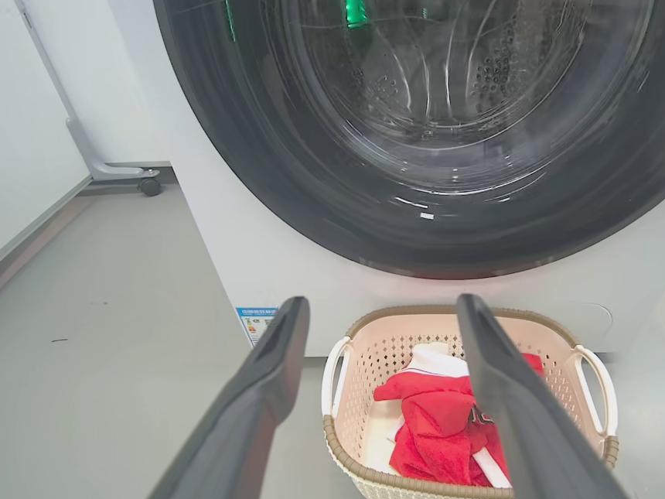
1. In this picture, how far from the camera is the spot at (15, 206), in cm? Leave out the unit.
88.3
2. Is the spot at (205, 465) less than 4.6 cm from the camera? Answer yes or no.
No
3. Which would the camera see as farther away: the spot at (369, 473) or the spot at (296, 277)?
spot at (296, 277)
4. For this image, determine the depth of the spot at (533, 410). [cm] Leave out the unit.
6.3
